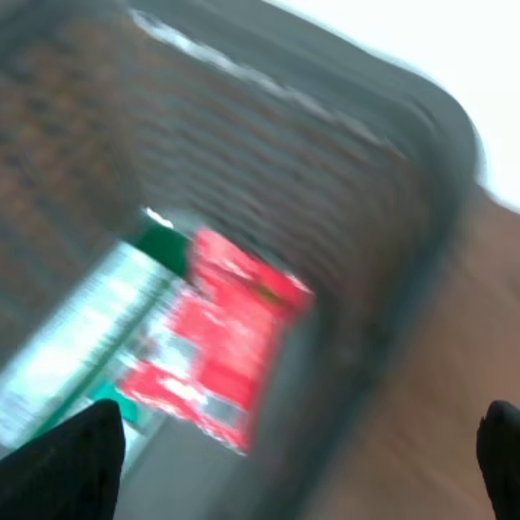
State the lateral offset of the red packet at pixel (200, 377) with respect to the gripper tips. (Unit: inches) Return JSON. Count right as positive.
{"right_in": -3.3}
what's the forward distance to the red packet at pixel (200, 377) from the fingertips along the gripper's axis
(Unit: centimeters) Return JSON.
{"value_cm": 25.0}
